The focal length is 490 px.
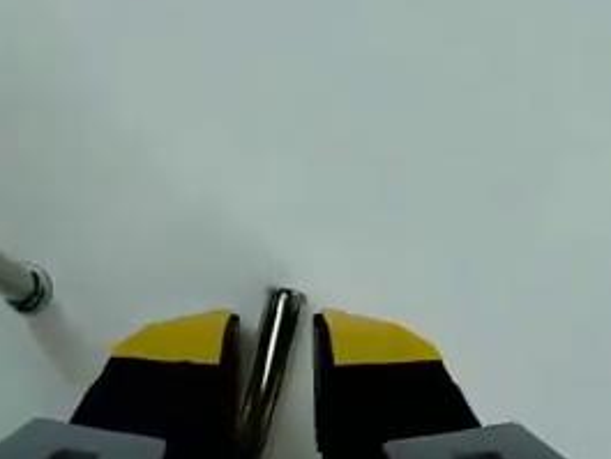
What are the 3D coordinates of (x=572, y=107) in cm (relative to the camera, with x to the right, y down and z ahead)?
(11.3, -4.4, 17.9)

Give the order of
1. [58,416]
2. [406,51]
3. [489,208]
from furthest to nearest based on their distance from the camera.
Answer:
1. [406,51]
2. [489,208]
3. [58,416]

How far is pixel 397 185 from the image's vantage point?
16.3 centimetres

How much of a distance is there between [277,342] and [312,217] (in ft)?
0.141

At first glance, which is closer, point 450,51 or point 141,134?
point 141,134

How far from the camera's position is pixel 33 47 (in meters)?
0.173

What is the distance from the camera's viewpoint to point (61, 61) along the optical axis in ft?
0.561

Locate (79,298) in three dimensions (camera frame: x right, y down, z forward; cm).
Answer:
(-6.9, 2.5, 14.2)

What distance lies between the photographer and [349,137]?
16.8cm

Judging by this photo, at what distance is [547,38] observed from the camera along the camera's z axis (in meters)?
0.192

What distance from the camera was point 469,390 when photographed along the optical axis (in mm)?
140

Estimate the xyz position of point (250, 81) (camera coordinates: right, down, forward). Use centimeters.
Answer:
(-2.0, -5.4, 17.3)

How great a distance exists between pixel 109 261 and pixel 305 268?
6.1 cm

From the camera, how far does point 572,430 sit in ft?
0.446

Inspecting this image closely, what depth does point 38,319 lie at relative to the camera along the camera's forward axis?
0.138m

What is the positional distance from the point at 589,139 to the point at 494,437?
0.499ft

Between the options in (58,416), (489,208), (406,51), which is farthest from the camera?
(406,51)

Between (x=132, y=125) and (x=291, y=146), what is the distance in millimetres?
57

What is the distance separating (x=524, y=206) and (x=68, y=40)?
19.1 centimetres

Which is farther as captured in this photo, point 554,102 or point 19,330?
point 554,102

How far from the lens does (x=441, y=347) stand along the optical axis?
14.5cm

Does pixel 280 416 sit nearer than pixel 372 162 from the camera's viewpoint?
Yes

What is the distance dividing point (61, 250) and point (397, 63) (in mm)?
141
